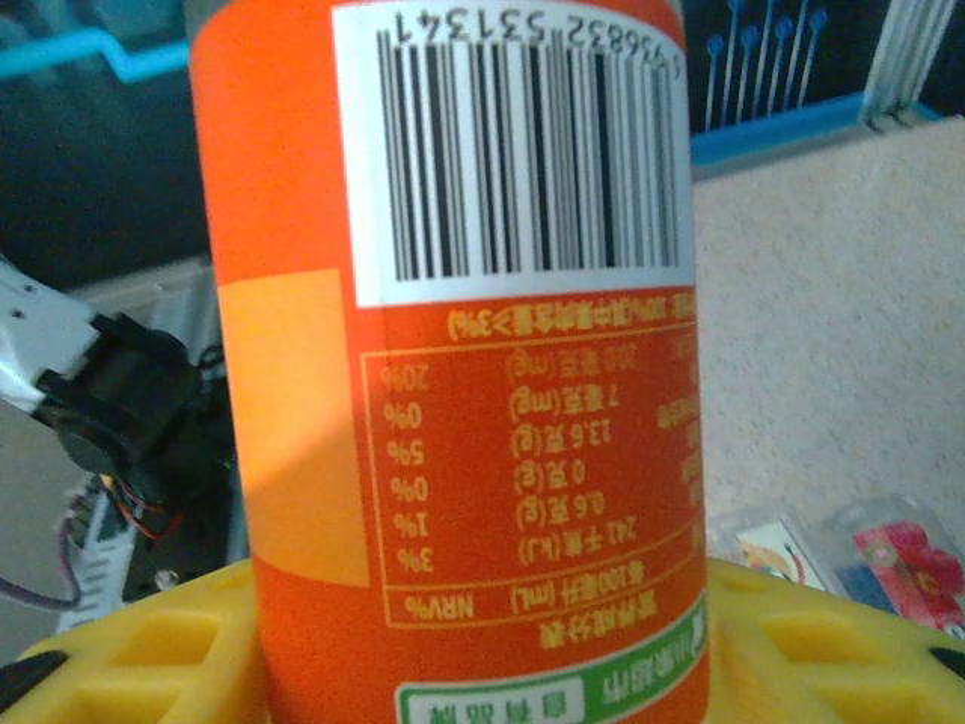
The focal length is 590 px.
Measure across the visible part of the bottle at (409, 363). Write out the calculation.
Physical size ≈ 4.7 cm
Edge pixels: (230, 369), (697, 354)
Apparent size = √((697 - 230)² + (369 - 354)²) = 467 px
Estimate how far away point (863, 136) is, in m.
0.631
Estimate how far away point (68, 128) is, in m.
0.558
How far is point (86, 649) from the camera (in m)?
0.066
